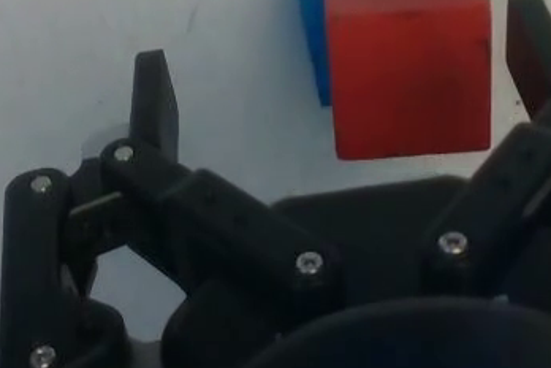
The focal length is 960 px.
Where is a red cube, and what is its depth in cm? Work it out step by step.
Pixel: (410, 29)
Opposite edges: (331, 65), (490, 53)
Span in the image = √((490 - 331)² + (65 - 53)²) = 159 px
True span ≈ 4.6 cm
Depth = focal length × true span / span in the image = 960 × 4.6 / 159 = 27.8 cm
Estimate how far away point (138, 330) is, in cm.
45.9
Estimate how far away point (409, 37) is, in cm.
28.1
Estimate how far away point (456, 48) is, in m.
0.28
